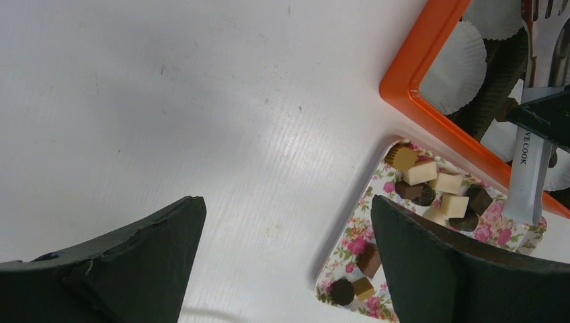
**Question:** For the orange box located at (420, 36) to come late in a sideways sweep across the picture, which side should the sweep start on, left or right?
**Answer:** Left.

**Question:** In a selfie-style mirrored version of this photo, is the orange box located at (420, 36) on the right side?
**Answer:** No.

